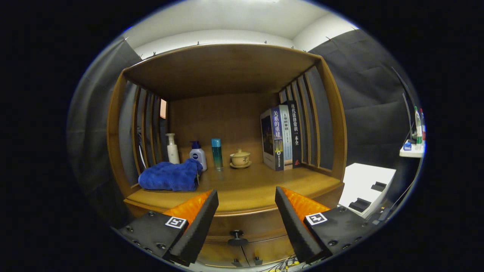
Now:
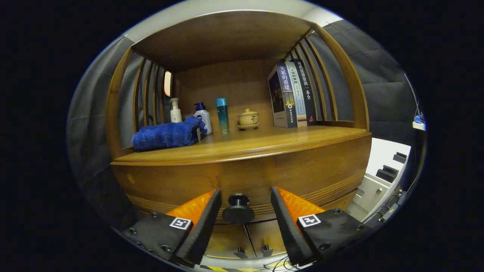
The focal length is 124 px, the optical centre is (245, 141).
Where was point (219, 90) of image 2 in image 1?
[213, 123]
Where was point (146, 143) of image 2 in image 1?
[153, 186]
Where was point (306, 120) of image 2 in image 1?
[292, 164]
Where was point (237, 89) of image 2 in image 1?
[231, 126]
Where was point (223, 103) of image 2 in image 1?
[217, 144]
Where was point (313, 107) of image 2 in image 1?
[299, 151]
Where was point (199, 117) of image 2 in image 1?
[195, 155]
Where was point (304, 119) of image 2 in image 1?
[291, 163]
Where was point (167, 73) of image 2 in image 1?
[162, 102]
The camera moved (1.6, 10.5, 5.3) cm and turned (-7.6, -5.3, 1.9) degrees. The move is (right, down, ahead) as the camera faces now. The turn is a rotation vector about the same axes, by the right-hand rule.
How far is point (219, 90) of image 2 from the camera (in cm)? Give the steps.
In image 1: (213, 123)
Lens distortion: too large to triangulate
Estimated depth ≈ 48.6 cm
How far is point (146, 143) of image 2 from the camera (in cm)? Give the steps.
In image 1: (153, 186)
Lens distortion: too large to triangulate
Estimated depth ≈ 21.4 cm
